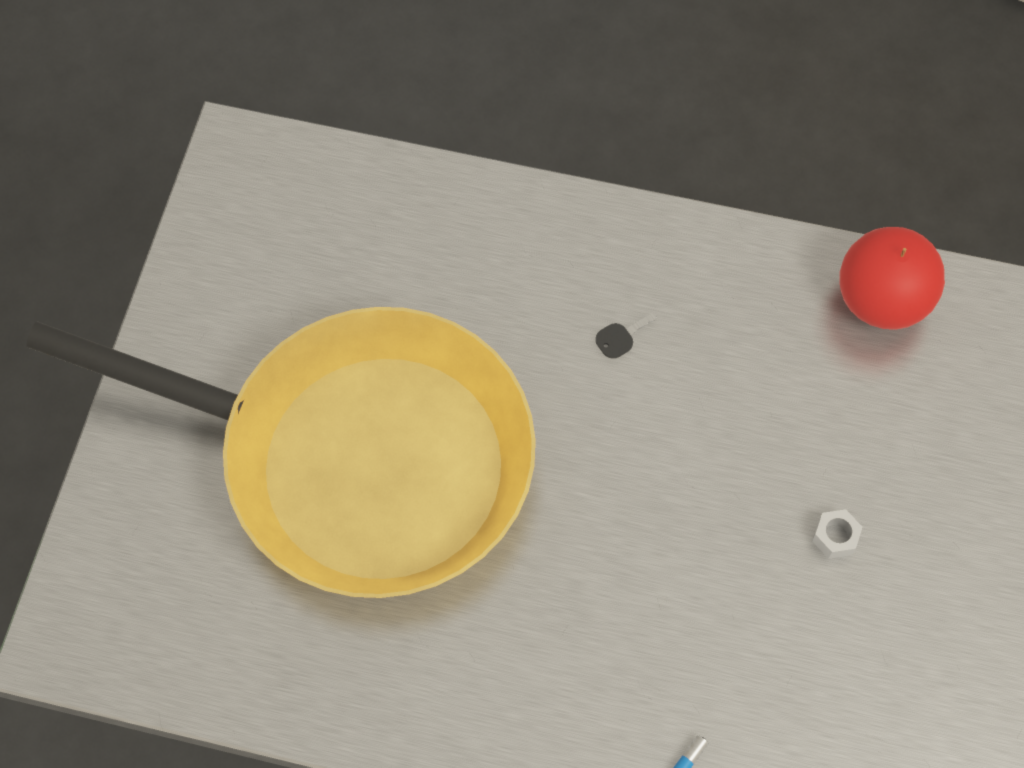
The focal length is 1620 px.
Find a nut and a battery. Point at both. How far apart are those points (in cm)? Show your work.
Nut: pixel (840, 521), depth ≈ 125.0 cm
Battery: pixel (692, 753), depth ≈ 117.9 cm
Gap across the image ≈ 20.4 cm
Depth gap = 125.0 − 117.9 = 7.1 cm
Straight-line distance = √(gap across the image² + depth gap²) = √(20.4² + 7.1²) = 21.6 cm
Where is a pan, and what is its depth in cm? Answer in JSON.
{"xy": [359, 445], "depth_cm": 128.5}
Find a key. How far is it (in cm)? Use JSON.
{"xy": [619, 337], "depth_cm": 132.3}
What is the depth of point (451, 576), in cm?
119.8
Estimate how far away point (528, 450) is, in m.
1.242
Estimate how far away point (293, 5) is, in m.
2.235
